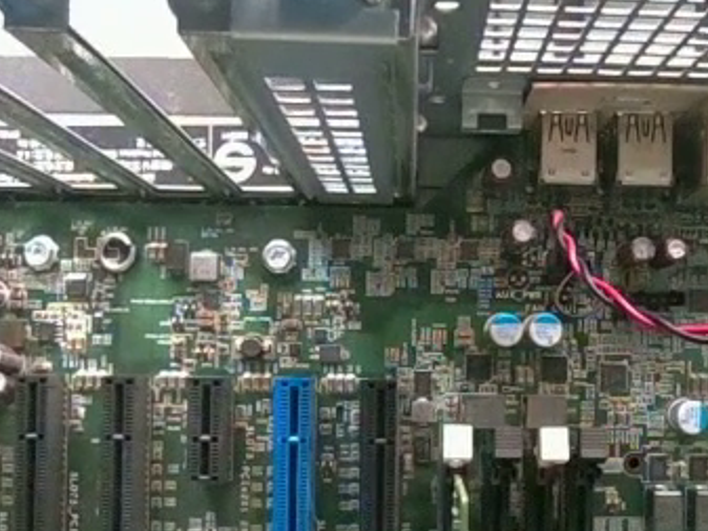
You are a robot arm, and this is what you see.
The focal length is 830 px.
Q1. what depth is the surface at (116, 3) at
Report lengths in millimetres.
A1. about 105 millimetres

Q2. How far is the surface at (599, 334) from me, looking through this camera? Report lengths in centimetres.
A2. about 20.0 centimetres

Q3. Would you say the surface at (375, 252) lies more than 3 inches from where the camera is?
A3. yes

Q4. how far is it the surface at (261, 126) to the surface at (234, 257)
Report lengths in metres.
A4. about 0.074 metres

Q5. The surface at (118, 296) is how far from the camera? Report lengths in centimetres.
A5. about 21.0 centimetres

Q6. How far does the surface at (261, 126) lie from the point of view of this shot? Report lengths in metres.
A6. about 0.139 metres

